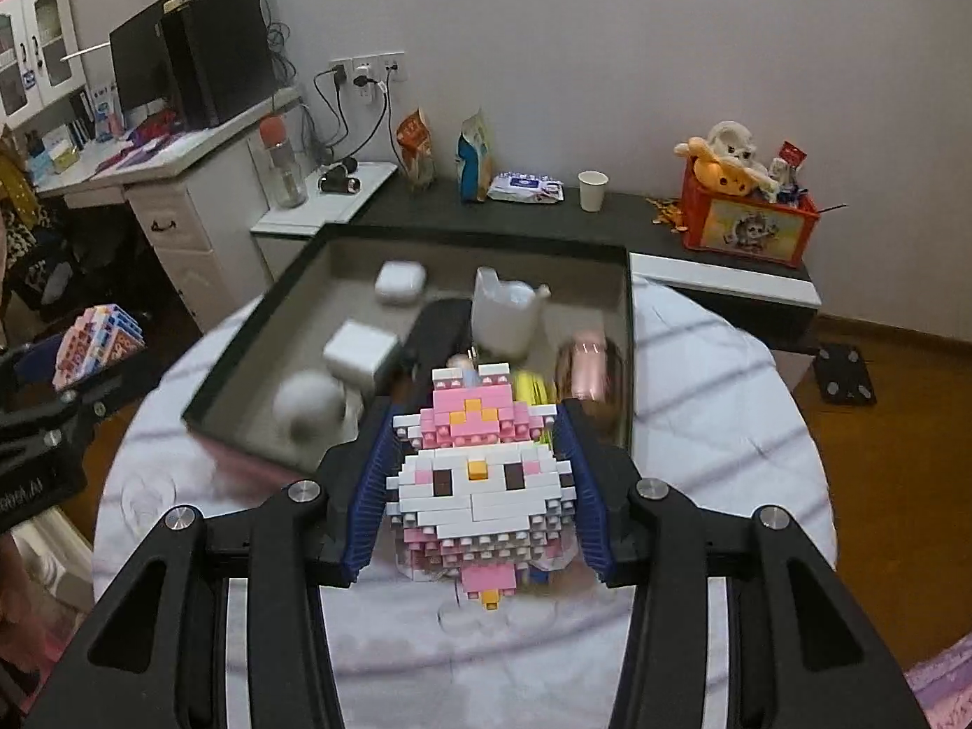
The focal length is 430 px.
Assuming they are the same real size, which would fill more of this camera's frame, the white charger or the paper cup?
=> the white charger
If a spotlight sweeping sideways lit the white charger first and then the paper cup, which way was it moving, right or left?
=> right
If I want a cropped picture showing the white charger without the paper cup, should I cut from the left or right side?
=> right
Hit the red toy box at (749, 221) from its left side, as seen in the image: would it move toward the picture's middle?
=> no
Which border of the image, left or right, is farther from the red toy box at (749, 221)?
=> left
